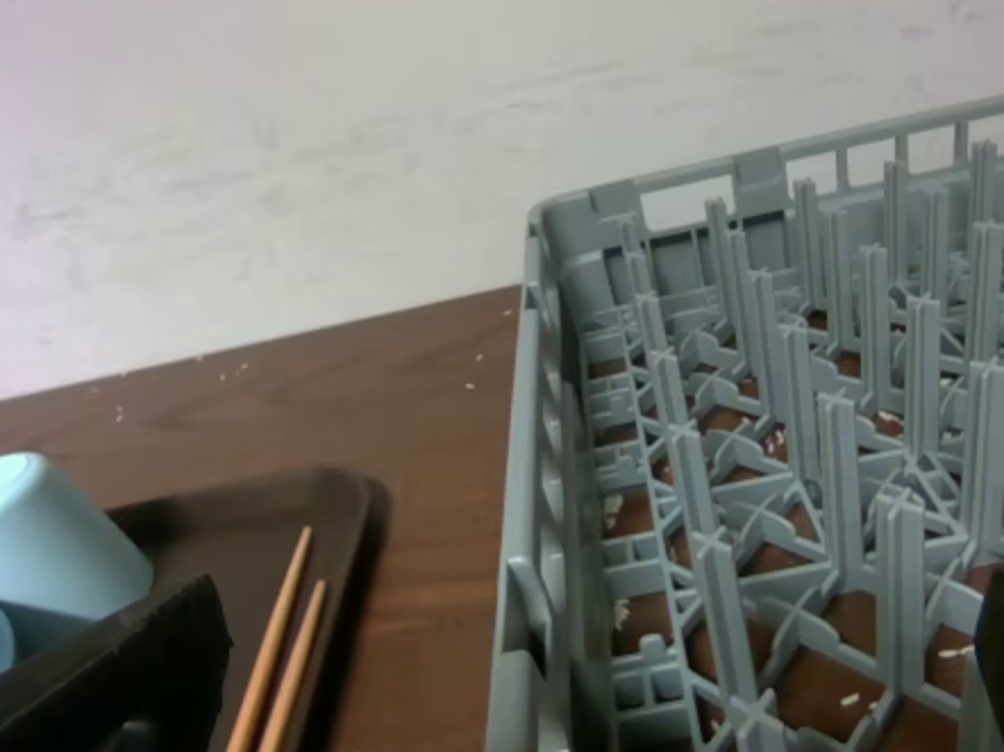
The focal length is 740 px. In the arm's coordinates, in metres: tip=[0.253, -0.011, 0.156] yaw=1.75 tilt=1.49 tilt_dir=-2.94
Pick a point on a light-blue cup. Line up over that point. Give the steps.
Light-blue cup: pixel (17, 541)
Spot straight below the gripper: below the picture
Error right in the picture ≈ -0.289 m
Error up in the picture ≈ 0.176 m
Picture right, in the arm's axes = (cos(yaw), sin(yaw)) = (cos(1.75), sin(1.75)) = (-0.178, 0.984)
Picture up, in the arm's axes = (-sin(yaw), cos(yaw)) = (-0.984, -0.178)
Move = error right · picture right + error up · picture up = -0.289 · (-0.178, 0.984) + 0.176 · (-0.984, -0.178) = (-0.122, -0.316) m
New position = tip + move = (0.253, -0.011) + (-0.122, -0.316) = (0.131, -0.327) m
Length of the move = √((-0.122)² + (-0.316)²) = 0.339 m
Lined up before the move (within 0.02 m)? 0.339 ≥ 0.02, so no
